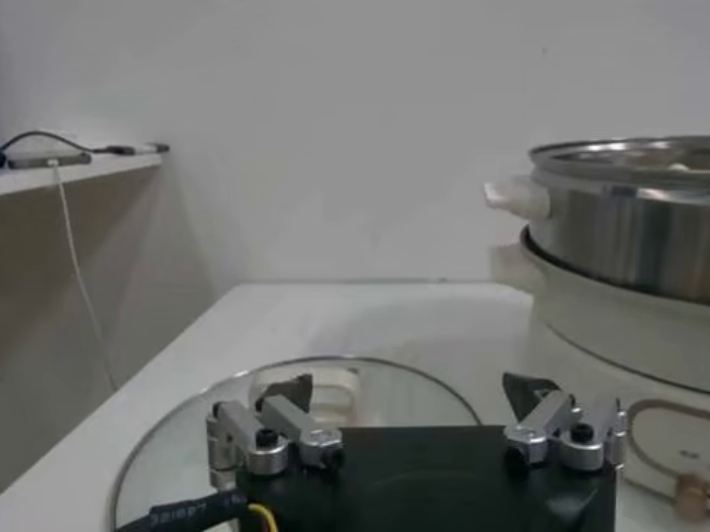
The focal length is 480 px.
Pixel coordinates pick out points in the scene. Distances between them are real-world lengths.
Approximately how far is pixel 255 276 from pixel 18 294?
1.412ft

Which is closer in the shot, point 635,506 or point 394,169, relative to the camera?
point 635,506

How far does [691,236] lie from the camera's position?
243 millimetres

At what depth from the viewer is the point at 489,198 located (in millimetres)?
353

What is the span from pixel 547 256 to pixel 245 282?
54.2 cm

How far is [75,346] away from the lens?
869 mm

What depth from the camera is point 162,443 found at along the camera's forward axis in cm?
40.3

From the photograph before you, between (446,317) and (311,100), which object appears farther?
(311,100)

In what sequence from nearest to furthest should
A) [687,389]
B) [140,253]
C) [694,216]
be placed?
[694,216], [687,389], [140,253]

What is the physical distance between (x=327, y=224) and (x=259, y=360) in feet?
0.88

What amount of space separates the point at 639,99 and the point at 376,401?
0.52 meters

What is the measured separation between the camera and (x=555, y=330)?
0.35m

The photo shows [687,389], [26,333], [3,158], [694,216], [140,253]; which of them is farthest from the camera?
[26,333]

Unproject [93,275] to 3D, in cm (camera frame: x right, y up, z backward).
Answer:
(-43.9, -1.6, -82.3)

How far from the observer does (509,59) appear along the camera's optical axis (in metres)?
0.62

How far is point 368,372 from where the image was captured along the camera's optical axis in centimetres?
48.3

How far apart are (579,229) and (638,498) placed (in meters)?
0.19

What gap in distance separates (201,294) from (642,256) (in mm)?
684

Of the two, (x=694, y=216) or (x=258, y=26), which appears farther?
(x=258, y=26)

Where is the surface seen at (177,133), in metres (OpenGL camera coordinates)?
(-0.264, 0.197, -0.727)

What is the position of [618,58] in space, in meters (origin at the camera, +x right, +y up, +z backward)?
(0.341, 0.269, -0.593)

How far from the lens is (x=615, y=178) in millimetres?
271

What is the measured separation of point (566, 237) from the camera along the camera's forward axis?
0.32 meters
